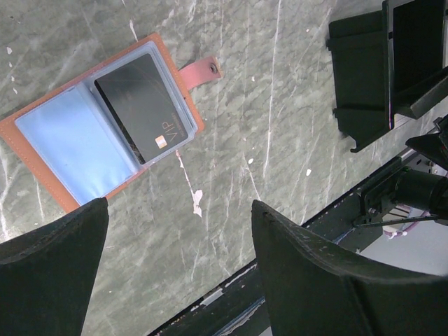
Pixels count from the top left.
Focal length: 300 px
- Were the photo reflected across its vertical midline, where would the dark credit card @ column 133, row 90 end up, left or right?
- Right.
- If air were blown at the wallet from the photo's middle outward, which way would the wallet be pushed, left or right?
- Left.
- If the dark credit card @ column 133, row 90 were pushed to the right in the image, would it end up nearer the photo's centre?
- Yes.
- To back off from the wallet, should the gripper head left or right in the camera's view?
- Right.
